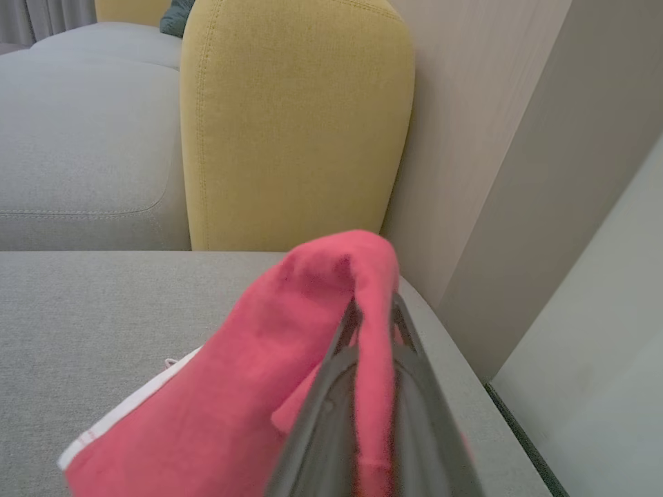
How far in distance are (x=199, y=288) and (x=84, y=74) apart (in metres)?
0.967

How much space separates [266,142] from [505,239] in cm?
33.7

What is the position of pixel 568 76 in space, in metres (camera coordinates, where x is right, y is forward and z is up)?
(0.236, 0.323, 0.174)

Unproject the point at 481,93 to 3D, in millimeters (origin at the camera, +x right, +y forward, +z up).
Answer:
(173, 390, 180)

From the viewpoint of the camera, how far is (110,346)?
11.03 inches

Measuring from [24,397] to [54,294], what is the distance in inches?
4.36

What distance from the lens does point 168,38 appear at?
6.293ft

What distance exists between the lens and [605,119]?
36.5cm

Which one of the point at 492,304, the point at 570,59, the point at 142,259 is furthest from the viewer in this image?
the point at 492,304

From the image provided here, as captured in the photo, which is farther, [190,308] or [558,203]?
[558,203]

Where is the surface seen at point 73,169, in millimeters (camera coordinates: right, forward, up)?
(-391, 565, 119)

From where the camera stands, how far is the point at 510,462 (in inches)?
9.65

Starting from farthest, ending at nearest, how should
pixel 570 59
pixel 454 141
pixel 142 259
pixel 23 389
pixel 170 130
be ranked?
pixel 170 130 → pixel 454 141 → pixel 142 259 → pixel 570 59 → pixel 23 389

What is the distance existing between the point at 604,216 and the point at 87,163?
31.63 inches

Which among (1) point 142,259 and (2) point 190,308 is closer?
(2) point 190,308

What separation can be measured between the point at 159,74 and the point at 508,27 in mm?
1180

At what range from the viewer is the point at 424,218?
50.1 cm

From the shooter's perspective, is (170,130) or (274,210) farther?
(170,130)

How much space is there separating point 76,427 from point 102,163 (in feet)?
1.642

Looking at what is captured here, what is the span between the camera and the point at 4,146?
1.866 feet

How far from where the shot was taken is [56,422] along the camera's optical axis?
0.223 meters

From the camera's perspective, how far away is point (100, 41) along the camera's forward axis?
57.71 inches

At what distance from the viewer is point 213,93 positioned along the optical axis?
1.412 ft
